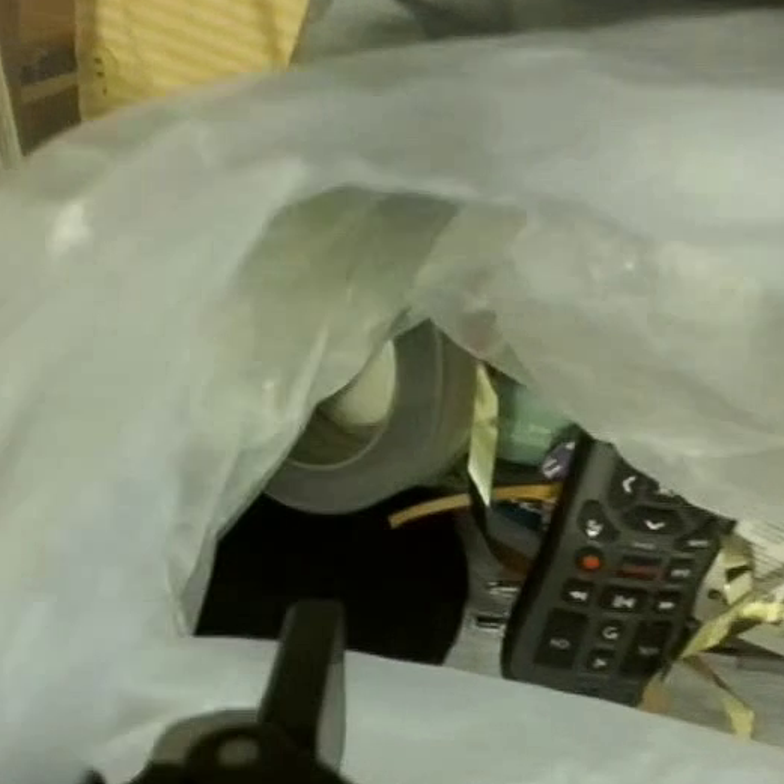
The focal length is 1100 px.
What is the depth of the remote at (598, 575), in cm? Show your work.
Actual size ≈ 4.8 cm
Edges: (537, 552), (694, 612)
Apparent size = √((694 − 537)² + (612 − 552)²) = 168 px
Distance from the camera = focal length × actual size / apparent size = 1100 × 4.8 / 168 = 31.4 cm
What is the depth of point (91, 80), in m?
0.501
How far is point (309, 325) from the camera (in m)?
0.227
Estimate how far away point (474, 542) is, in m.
0.320
